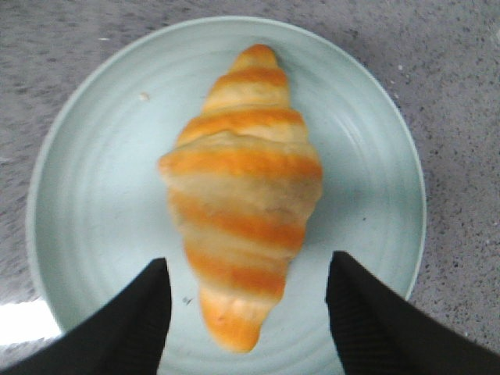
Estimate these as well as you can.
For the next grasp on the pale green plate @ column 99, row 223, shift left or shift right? left
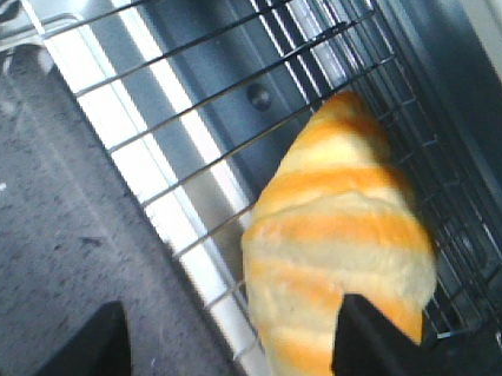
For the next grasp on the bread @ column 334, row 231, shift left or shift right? right
